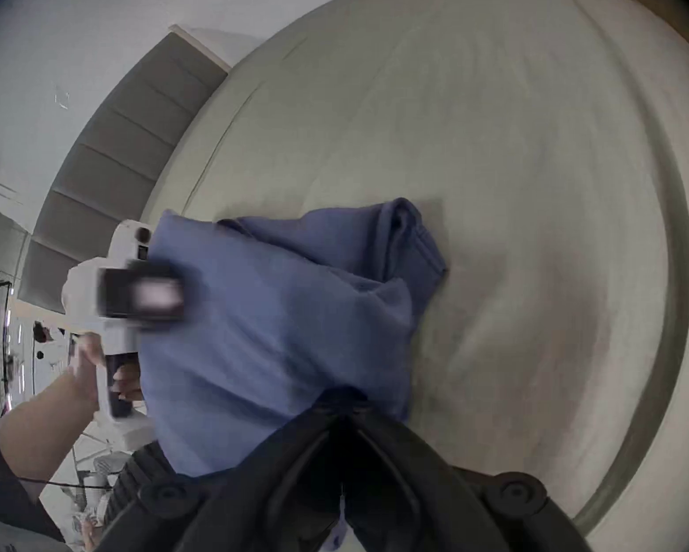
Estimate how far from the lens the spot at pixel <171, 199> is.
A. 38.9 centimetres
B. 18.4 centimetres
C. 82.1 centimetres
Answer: A
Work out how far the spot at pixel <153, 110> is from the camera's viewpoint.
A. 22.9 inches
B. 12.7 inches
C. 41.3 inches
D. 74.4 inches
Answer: A
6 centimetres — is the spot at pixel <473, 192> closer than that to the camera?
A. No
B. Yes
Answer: A
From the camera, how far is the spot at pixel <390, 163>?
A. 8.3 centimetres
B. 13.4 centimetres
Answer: B
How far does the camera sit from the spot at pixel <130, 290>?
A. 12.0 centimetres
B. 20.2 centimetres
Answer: A
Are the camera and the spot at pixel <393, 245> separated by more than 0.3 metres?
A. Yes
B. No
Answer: B
